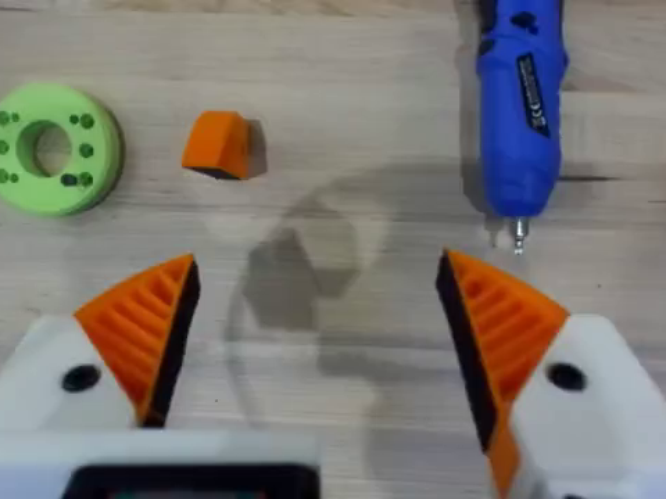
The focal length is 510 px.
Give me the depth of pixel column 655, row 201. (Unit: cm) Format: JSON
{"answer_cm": 35.2}
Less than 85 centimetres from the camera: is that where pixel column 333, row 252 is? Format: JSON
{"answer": true}
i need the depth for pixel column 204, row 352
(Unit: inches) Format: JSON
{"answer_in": 14.1}
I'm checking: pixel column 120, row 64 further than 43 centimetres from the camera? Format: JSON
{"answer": false}
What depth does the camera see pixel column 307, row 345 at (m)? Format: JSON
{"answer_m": 0.357}
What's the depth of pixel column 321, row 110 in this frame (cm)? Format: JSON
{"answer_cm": 34.6}
